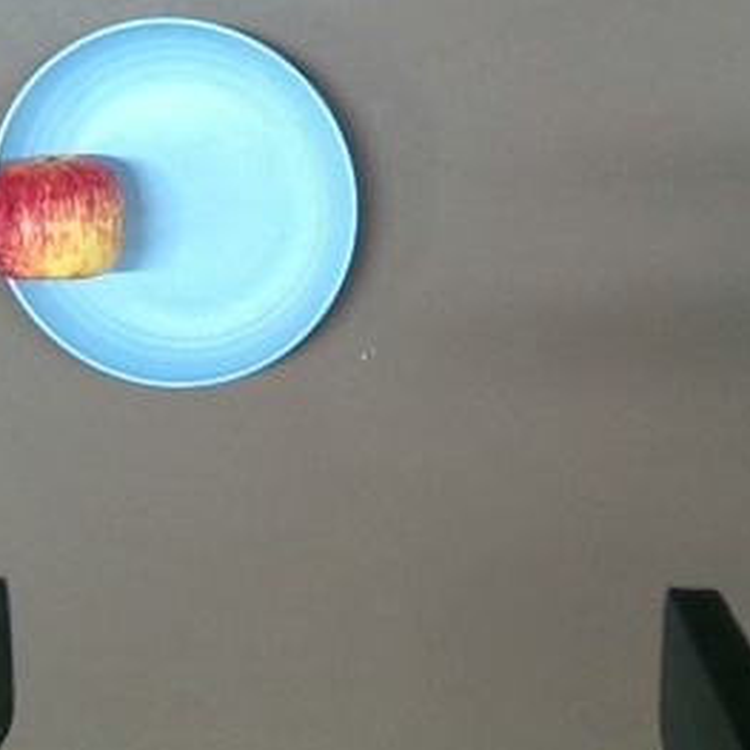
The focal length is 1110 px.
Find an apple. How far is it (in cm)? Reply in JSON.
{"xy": [52, 218], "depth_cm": 54.8}
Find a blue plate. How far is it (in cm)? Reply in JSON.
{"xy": [218, 206], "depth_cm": 61.1}
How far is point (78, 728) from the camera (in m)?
0.674
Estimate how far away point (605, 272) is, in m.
0.614
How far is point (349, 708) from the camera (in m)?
0.664
